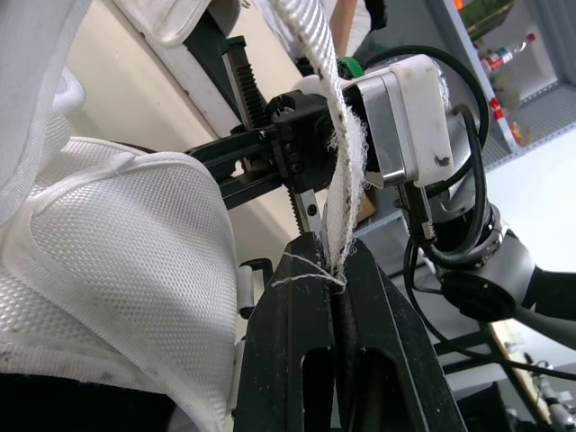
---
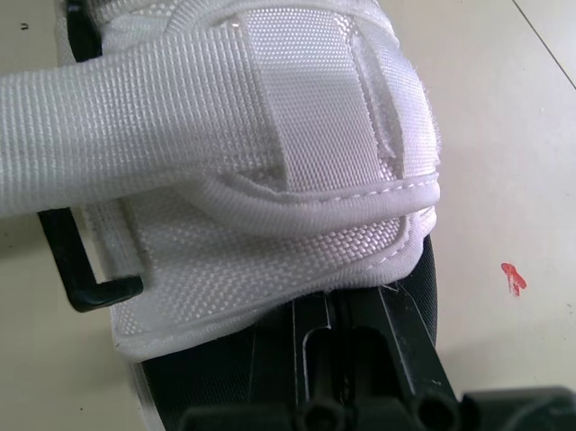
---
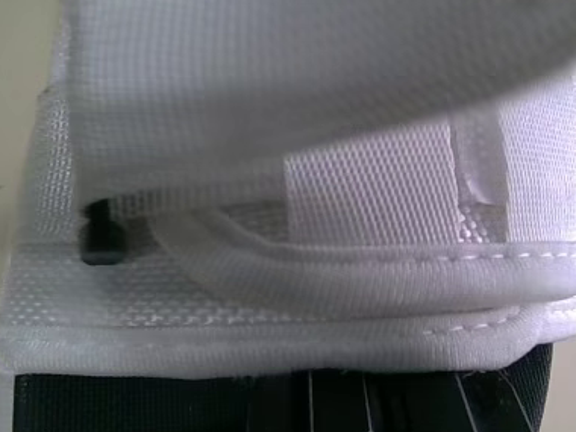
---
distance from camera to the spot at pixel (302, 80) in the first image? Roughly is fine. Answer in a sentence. The distance between the lens and the spot at pixel (302, 80) in the first image is 19 centimeters.
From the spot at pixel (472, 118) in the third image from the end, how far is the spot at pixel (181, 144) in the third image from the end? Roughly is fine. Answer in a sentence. Measured point to point, the spot at pixel (472, 118) in the third image from the end and the spot at pixel (181, 144) in the third image from the end are 19 centimeters apart.
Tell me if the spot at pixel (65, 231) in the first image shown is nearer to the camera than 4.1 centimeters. nope
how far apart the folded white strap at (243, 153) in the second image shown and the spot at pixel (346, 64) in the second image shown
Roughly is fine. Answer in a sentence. The direct distance between the folded white strap at (243, 153) in the second image shown and the spot at pixel (346, 64) in the second image shown works out to 3 centimeters.
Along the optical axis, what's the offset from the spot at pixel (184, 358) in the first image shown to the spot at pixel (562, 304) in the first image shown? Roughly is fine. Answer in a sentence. Behind the spot at pixel (184, 358) in the first image shown, at a greater camera distance, sits the spot at pixel (562, 304) in the first image shown, by 19 centimeters.
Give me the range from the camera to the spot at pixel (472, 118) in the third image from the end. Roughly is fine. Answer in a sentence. The photo places the spot at pixel (472, 118) in the third image from the end at a depth of 20 centimeters.
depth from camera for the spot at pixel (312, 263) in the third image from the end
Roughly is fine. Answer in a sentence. The photo places the spot at pixel (312, 263) in the third image from the end at a depth of 7 centimeters.
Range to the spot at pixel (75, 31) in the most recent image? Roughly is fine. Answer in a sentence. The estimated depth of the spot at pixel (75, 31) in the most recent image from the camera is 8 centimeters.
